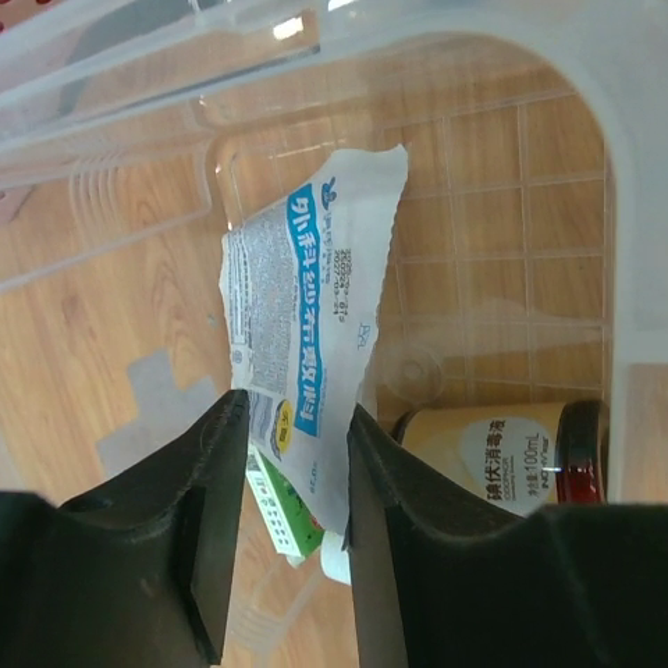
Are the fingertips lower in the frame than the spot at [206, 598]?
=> No.
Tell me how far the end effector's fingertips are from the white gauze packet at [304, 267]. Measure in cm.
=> Distance is 3.8 cm.
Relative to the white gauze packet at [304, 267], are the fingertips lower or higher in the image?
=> In the image, the fingertips appear lower than the white gauze packet at [304, 267].
